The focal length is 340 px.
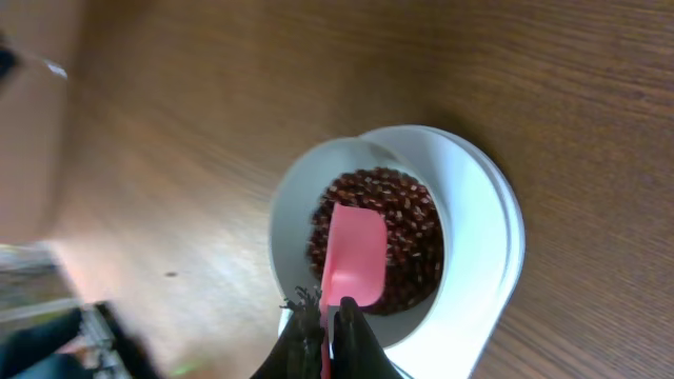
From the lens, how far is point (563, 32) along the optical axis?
20.6cm

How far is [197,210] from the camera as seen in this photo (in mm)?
427

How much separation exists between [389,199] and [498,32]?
0.14 m

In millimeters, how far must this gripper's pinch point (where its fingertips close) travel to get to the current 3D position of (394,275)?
126

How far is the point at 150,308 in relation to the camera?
48.8 centimetres

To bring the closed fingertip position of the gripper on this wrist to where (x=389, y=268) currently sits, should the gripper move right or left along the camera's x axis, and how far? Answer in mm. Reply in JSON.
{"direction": "right", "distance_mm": 35}

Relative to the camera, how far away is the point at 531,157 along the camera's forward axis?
0.21 m

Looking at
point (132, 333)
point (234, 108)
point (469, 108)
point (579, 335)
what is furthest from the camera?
point (132, 333)

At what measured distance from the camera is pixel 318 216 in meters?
0.24

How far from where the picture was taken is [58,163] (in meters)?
0.74

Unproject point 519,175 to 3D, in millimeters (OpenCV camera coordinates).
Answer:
(119, -9, 218)

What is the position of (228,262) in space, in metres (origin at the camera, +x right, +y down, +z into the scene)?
(-0.120, 0.084, 0.387)

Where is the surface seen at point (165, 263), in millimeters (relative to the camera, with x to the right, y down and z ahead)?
(-231, 103, 467)

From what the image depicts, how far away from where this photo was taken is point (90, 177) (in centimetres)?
63.3

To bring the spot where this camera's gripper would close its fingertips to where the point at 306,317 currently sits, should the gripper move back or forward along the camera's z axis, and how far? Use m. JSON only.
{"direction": "back", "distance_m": 0.017}

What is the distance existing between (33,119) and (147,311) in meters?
0.51

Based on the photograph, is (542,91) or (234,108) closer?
(542,91)

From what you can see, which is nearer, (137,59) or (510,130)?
(510,130)

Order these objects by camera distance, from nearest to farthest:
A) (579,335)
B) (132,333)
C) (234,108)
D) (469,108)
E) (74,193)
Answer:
(579,335)
(469,108)
(234,108)
(132,333)
(74,193)

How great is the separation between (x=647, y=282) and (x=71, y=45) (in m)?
0.93

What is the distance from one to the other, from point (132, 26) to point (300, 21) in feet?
1.24

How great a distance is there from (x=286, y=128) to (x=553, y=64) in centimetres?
22.5

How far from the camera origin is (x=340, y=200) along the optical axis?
23.6cm

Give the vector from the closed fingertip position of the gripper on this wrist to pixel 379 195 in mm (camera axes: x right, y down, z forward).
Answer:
(30, -31, 129)

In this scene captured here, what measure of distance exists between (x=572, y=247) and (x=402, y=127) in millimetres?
124

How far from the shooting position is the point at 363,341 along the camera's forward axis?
67mm

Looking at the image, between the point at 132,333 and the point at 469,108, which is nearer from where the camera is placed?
the point at 469,108
